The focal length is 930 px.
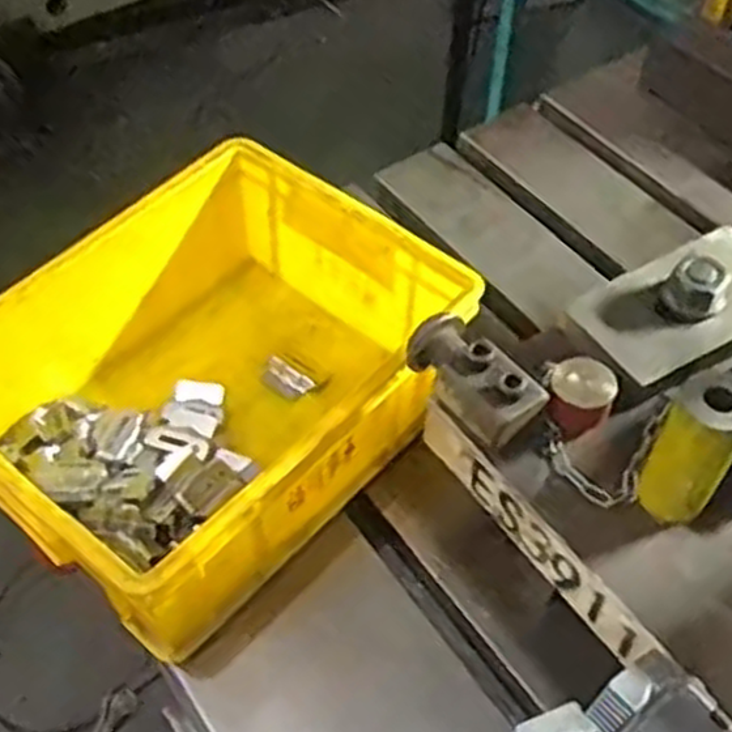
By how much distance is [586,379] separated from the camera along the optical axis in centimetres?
58.3

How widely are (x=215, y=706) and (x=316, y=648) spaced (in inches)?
3.16

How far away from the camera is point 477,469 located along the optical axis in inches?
23.88

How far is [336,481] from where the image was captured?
69.0 centimetres

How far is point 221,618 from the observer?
2.106 feet

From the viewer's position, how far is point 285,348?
80.2 centimetres

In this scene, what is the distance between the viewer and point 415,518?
0.704 meters

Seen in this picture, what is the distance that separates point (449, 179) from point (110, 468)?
436 millimetres

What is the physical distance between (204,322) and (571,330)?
0.338 metres

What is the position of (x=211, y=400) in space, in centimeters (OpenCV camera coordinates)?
(-12.7, 2.8, 76.0)

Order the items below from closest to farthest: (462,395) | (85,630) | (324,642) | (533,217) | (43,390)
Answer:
(462,395) → (324,642) → (43,390) → (533,217) → (85,630)

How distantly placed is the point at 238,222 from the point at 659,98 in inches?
17.94

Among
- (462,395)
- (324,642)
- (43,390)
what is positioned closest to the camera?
(462,395)

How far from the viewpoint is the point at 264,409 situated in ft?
2.513

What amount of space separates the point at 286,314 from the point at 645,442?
0.369 m

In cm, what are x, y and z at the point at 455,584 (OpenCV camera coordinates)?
(6.6, 16.3, 69.0)

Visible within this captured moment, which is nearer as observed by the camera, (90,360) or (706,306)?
(706,306)

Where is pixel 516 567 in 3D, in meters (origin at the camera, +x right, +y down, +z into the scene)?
(0.112, 0.151, 0.696)

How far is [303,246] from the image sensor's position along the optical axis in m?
0.820

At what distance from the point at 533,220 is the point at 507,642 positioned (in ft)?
1.292

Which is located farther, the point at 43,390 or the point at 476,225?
the point at 476,225

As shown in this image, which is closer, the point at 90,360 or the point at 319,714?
the point at 319,714

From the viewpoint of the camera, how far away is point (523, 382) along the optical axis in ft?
1.857
